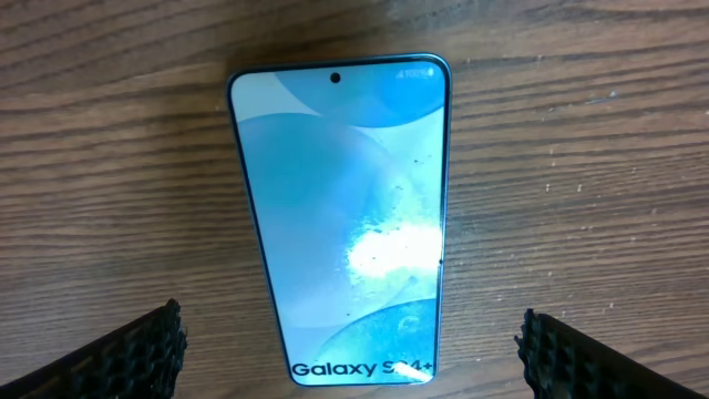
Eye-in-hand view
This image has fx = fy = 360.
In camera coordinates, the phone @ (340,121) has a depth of twelve centimetres.
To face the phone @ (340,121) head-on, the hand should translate zero centimetres left and four centimetres up.
